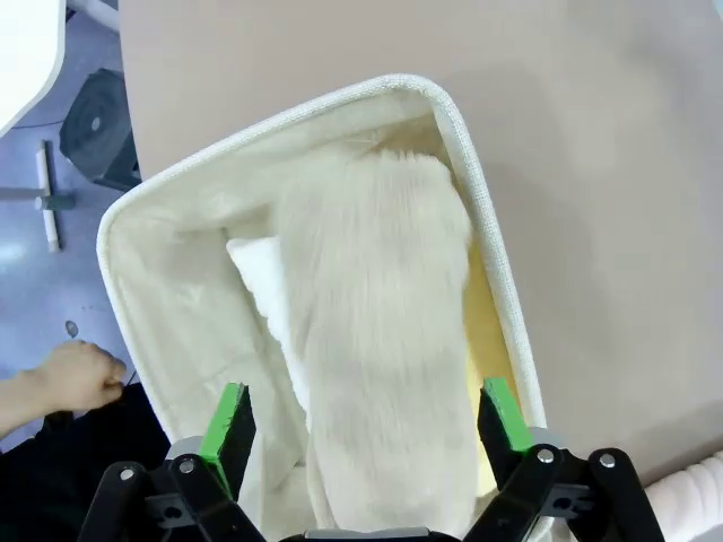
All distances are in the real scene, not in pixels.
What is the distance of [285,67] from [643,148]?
0.30 metres

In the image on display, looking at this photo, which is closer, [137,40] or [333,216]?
[333,216]

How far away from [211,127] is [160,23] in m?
0.14

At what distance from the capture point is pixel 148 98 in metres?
0.33

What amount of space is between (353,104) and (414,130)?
0.05m

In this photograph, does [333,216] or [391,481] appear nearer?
[391,481]

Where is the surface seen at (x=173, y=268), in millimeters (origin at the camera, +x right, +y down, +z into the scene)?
(-138, -7, 283)

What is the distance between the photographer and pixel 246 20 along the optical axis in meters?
0.30

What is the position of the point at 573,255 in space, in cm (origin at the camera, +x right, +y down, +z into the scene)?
(16.4, -1.7, 28.8)

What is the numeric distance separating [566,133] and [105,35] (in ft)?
6.29

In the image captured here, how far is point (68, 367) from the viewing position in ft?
1.17

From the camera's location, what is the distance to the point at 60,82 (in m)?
1.40

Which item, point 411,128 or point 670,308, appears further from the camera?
point 670,308

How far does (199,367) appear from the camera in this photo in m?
0.28

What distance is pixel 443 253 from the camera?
176 mm

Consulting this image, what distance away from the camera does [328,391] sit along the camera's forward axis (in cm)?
16.5

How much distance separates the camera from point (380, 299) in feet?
0.57
